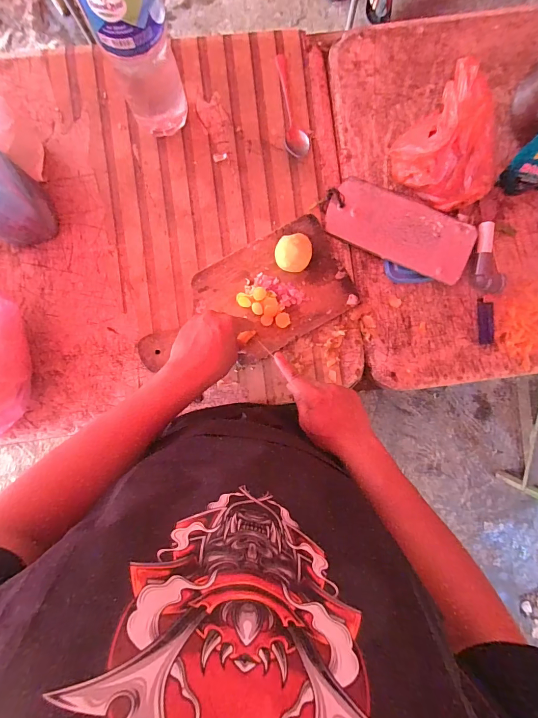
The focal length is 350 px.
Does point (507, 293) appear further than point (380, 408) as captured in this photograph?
No

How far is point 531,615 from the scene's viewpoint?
1387 mm

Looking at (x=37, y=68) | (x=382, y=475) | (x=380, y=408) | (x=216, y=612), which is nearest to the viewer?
(x=216, y=612)

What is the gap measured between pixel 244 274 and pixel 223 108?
26.9 centimetres

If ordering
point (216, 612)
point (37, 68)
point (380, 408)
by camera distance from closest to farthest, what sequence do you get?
point (216, 612), point (37, 68), point (380, 408)

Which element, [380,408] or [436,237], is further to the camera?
[380,408]

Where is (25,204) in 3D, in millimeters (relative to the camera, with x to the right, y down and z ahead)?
(-323, -205, 458)

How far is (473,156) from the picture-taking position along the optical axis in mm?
499

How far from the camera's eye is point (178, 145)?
0.551 metres

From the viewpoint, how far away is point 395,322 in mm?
562

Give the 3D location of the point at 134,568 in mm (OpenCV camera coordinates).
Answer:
(-77, 120, 198)

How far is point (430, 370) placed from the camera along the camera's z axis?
1.846 feet

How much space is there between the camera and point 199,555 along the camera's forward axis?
218mm

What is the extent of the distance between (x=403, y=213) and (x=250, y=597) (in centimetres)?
56.0

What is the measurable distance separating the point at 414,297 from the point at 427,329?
57mm

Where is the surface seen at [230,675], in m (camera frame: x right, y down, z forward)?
(-0.018, 0.144, 0.157)

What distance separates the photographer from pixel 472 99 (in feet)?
1.485

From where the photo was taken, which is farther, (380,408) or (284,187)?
(380,408)

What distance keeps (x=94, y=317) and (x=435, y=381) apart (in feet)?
1.826

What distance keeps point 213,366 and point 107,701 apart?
31.9 centimetres

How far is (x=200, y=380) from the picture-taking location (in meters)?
0.419

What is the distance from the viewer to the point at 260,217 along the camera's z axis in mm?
555

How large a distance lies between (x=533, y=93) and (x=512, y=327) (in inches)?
13.67
